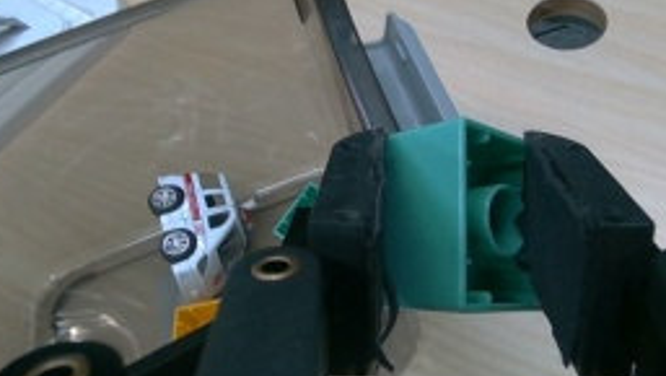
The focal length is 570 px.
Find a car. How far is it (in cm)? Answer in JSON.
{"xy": [190, 203], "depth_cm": 27.8}
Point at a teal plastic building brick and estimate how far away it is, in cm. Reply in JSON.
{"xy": [454, 162], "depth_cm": 9.4}
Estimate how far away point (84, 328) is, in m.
0.297
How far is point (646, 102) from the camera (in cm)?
31.9
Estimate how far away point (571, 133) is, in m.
0.316
